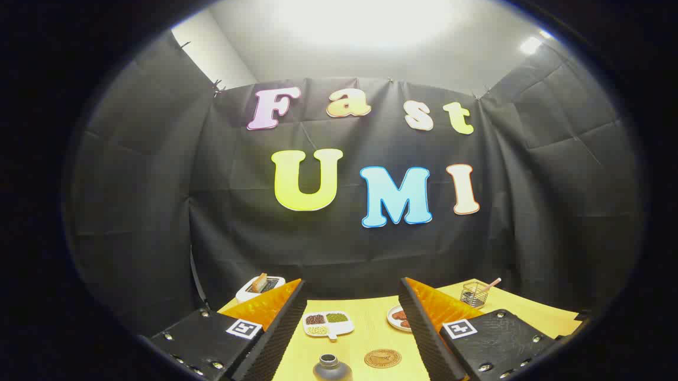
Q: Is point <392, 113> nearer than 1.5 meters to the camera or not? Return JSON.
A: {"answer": true}
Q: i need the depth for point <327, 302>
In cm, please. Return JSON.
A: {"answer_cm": 63.5}
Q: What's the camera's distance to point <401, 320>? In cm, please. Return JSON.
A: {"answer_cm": 42.5}
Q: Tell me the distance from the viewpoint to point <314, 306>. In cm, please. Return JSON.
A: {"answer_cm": 60.9}
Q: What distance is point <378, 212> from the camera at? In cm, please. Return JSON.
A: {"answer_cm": 78.3}
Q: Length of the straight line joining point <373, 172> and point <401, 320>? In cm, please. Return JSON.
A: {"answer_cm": 65.5}
